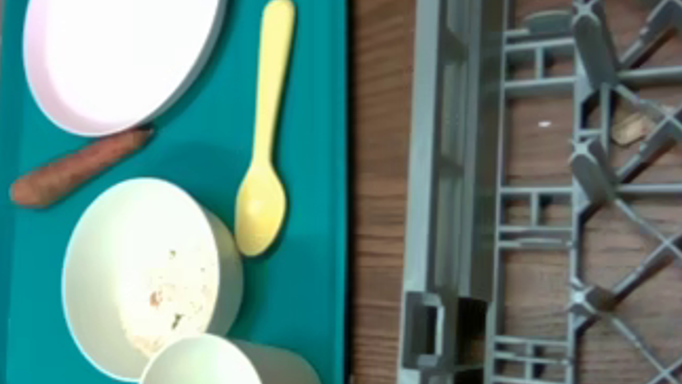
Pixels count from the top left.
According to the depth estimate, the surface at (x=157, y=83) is 0.46 m from the camera.
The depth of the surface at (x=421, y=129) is 0.27 m.
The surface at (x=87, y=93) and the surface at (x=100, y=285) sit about 0.15 m from each other.
